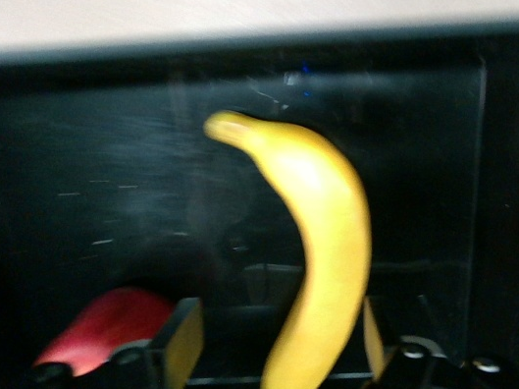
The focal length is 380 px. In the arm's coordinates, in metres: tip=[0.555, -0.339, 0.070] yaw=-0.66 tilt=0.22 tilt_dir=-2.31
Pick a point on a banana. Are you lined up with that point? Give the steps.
Banana: pixel (320, 254)
Where the gripper would land: (293, 230)
Gap right in the picture ≈ 0.017 m
Gap up in the picture ≈ 0.004 m
Picture right, in the arm's axes = (cos(yaw), sin(yaw)) = (cos(-0.66), sin(-0.66)) = (0.790, -0.613)
Picture up, in the arm's axes = (-sin(yaw), cos(yaw)) = (0.613, 0.790)
Move = gap right * picture right + gap up * picture up = 0.017 * (0.790, -0.613) + 0.004 * (0.613, 0.790) = (0.016, -0.007) m
Target = tip + move = (0.555, -0.339) + (0.016, -0.007) = (0.571, -0.346) m
Length of the move = sqrt(0.016^2 + (-0.007)^2) = 0.017 m
Lined up (within 0.02 m)? 0.017 < 0.02, so yes
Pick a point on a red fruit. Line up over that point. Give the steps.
Red fruit: pixel (104, 323)
Where the gripper would land: (293, 230)
Gap right in the picture ≈ -0.103 m
Gap up in the picture ≈ -0.034 m
Picture right, in the arm's axes = (cos(yaw), sin(yaw)) = (cos(-0.66), sin(-0.66)) = (0.790, -0.613)
Picture up, in the arm's axes = (-sin(yaw), cos(yaw)) = (0.613, 0.790)
Move = gap right * picture right + gap up * picture up = -0.103 * (0.790, -0.613) + (-0.034) * (0.613, 0.790) = (-0.102, 0.036) m
Target = tip + move = (0.555, -0.339) + (-0.102, 0.036) = (0.453, -0.303) m
Length of the move = sqrt((-0.102)^2 + 0.036^2) = 0.108 m
Already lined up (within 0.02 m)? 0.108 >= 0.02, so no
